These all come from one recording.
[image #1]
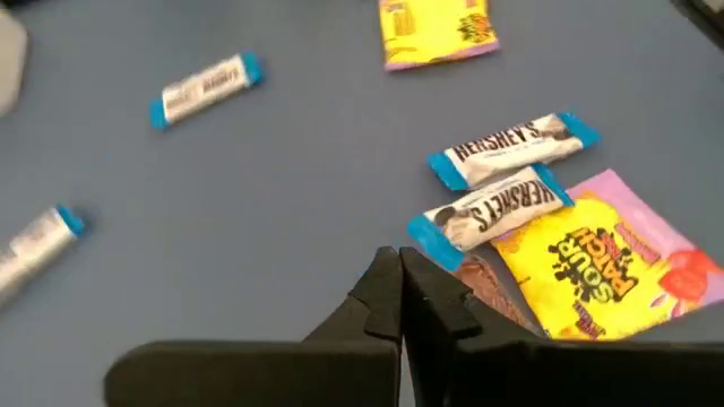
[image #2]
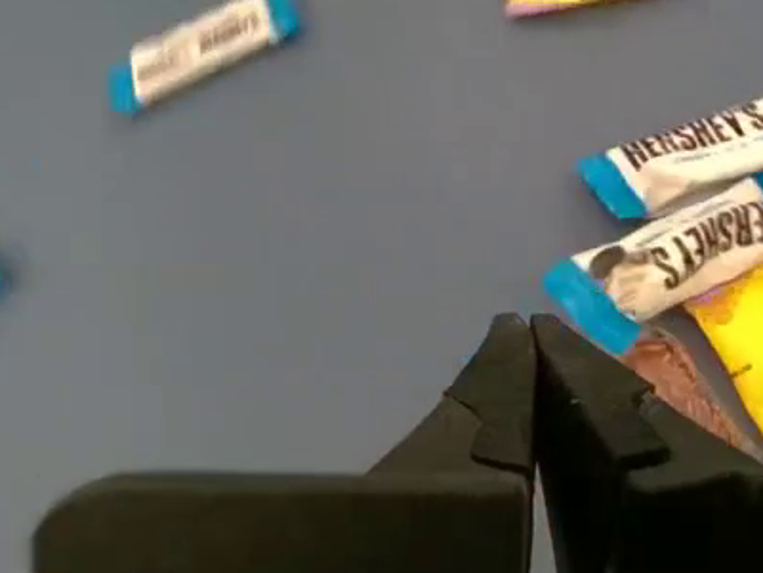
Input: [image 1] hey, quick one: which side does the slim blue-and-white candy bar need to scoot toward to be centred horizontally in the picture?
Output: right
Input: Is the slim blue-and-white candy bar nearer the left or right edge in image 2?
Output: left
